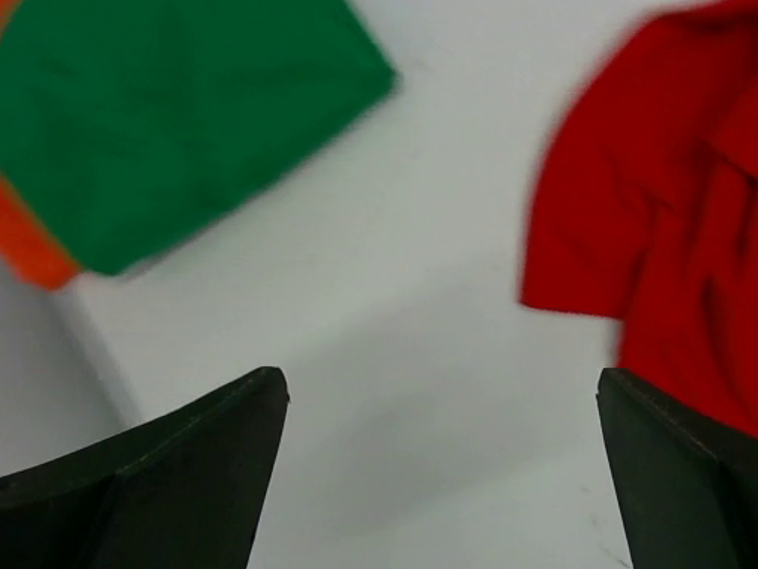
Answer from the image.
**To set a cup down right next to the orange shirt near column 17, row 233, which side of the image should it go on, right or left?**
left

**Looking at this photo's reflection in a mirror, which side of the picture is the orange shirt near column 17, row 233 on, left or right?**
right

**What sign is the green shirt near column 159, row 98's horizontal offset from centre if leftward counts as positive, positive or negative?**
positive

